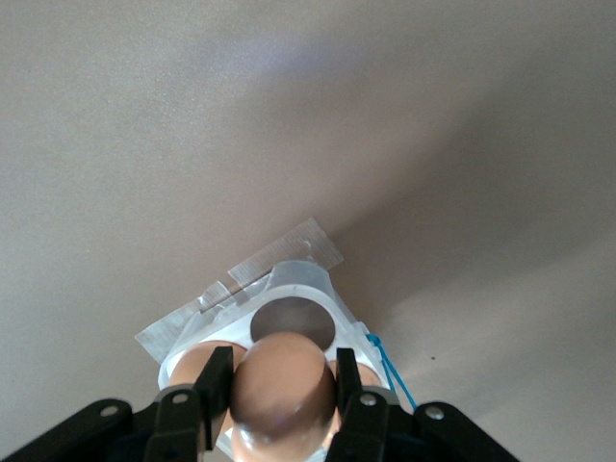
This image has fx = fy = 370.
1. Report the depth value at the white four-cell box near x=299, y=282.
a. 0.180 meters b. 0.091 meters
a.
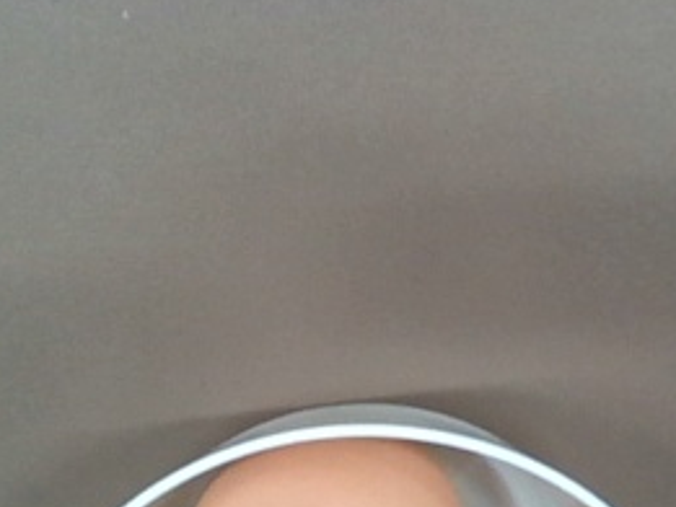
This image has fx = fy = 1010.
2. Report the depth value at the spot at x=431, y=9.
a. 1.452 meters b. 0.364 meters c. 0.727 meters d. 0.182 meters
d.
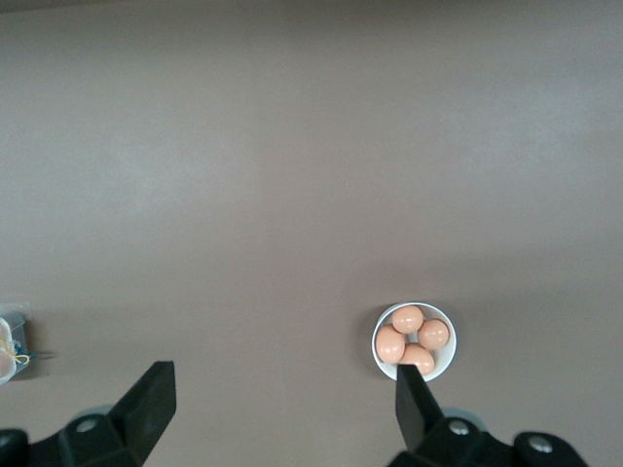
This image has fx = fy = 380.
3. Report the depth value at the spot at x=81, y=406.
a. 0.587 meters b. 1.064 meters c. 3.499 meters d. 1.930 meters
a.
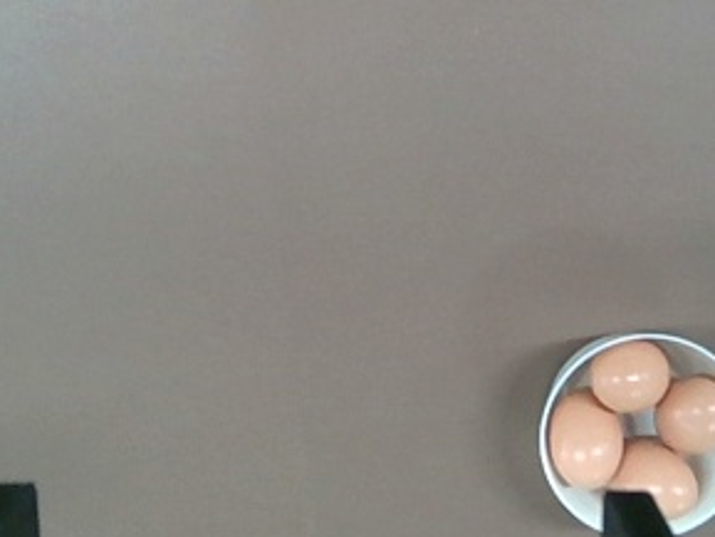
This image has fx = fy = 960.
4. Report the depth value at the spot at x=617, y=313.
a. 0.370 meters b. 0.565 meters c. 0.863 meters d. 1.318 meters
b.
